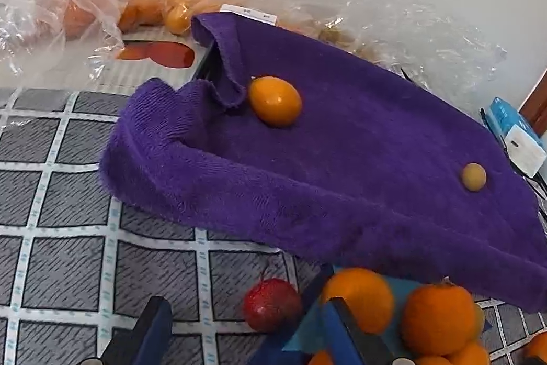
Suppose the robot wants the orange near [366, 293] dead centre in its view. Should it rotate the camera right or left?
Right.

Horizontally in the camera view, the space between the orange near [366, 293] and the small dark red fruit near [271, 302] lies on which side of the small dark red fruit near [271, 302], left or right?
Right.

